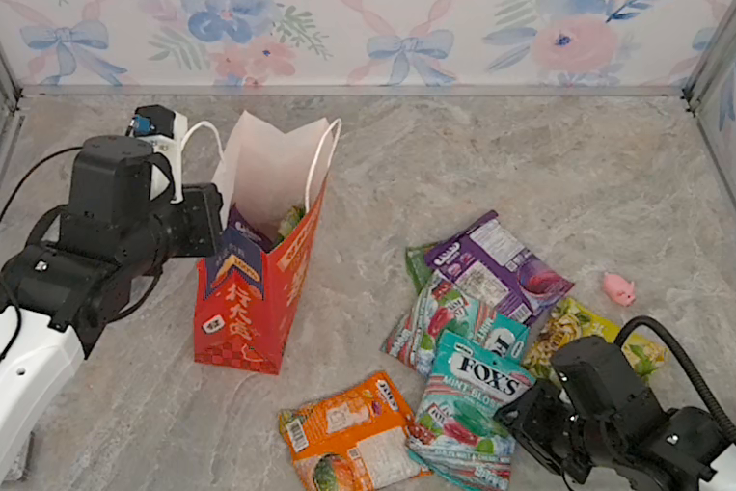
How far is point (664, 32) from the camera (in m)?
1.177
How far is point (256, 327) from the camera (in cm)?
85.3
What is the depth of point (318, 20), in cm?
115.6
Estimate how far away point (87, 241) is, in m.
0.573
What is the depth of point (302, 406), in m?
0.875
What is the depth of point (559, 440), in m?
0.737
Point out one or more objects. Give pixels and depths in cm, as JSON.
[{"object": "red paper gift bag", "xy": [268, 182], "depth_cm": 91.0}, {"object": "purple Fox's berries packet", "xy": [243, 249], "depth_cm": 75.1}, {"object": "orange snack packet", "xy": [362, 439], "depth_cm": 84.2}, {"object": "pink small toy", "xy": [618, 289], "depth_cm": 96.9}, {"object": "yellow nut snack packet", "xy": [566, 321], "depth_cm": 93.7}]
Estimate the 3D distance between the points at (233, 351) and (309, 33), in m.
0.539
